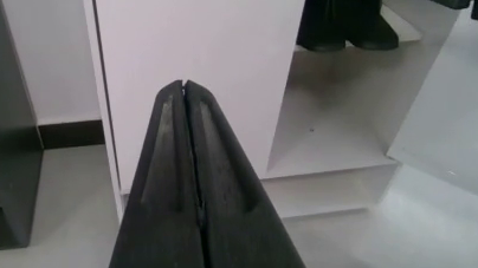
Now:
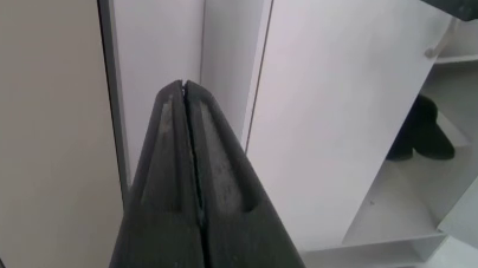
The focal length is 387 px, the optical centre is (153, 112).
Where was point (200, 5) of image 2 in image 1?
out of view
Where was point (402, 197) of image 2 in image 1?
[349, 123]
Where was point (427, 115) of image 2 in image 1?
[370, 3]
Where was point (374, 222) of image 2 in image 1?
[311, 150]
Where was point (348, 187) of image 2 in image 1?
[257, 80]
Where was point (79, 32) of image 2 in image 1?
out of view
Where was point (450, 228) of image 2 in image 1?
[401, 152]
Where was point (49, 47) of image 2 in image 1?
out of view
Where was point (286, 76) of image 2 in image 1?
out of view
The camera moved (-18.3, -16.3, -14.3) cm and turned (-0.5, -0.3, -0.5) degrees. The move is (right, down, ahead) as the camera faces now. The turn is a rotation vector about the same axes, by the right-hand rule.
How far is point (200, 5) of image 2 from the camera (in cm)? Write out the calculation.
In image 1: out of view, so can't triangulate
Depth by eye ≈ 66.2 cm
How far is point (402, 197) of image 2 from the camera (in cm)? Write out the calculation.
In image 1: (349, 123)
Lens distortion: small
Without the rotation = (349, 123) rotated by (0.5, 0.3, 0.5) degrees = (351, 121)
Parallax in y = 121 − 197 = -76 px
Pixels from centre = 121 − 112 = 9 px
Depth = (focal length × move down − pixels from centre × move ahead) ÷ parallax = (387 × (-16.3) − 9 × (-14.3)) ÷ (-76) = (-6308.1 − (-128.7)) ÷ (-76) = -6179.4 ÷ (-76) = 81.3 cm
